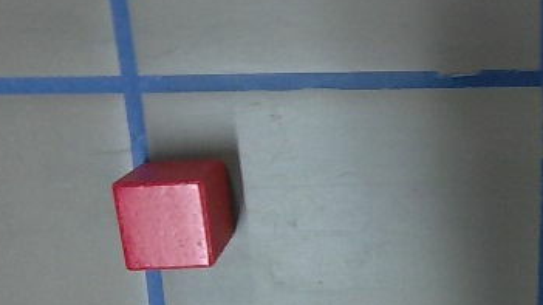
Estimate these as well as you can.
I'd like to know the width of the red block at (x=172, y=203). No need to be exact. The red block at (x=172, y=203): about 6 cm.
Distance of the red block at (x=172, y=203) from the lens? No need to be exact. It's 38 cm away.
